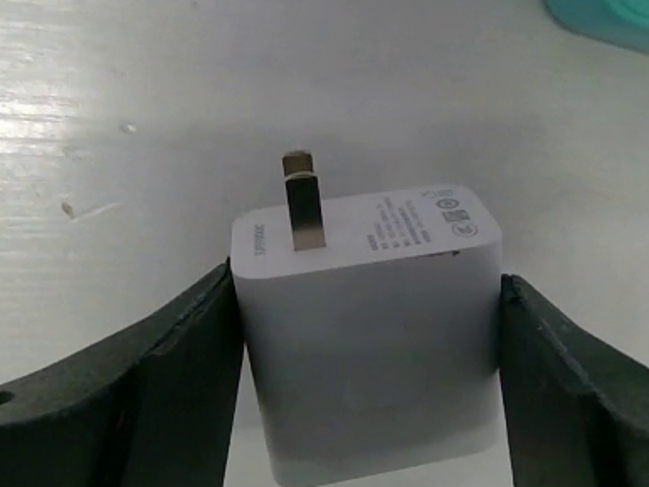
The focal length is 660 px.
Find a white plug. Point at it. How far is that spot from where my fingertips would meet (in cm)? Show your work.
Where the fingertips would meet: at (376, 285), depth ≈ 14.9 cm
White plug: at (369, 291), depth ≈ 12.6 cm
Forward = object depth − fingertip depth = 12.6 − 14.9 = -2.3 cm
Right of the fingertips ≈ -0.1 cm
Down from the fingertips ≈ -0.2 cm
Straight-line distance = √(forward² + right² + down²) = √((-2.3)² + (-0.1)² + (-0.2)²) = 2.3 cm
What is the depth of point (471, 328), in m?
0.13
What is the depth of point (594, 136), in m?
0.18
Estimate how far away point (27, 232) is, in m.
0.15
